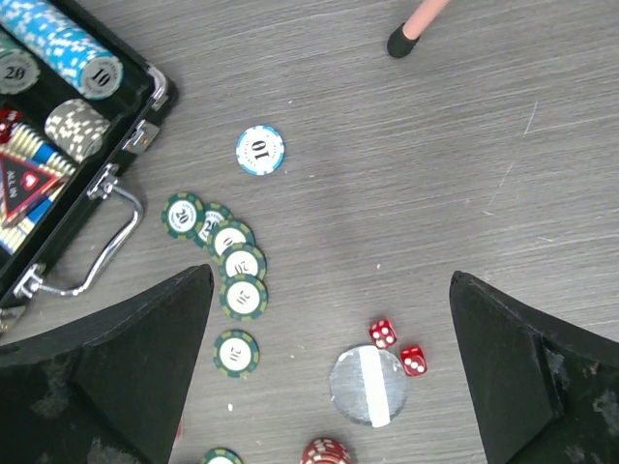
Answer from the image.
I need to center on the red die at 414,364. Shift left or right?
Right

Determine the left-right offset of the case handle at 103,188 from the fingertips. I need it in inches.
Left by 7.2 in

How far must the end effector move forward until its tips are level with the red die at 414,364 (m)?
~0.043 m

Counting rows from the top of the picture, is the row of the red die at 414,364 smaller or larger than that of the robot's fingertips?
Larger

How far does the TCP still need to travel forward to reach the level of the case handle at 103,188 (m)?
~0.155 m

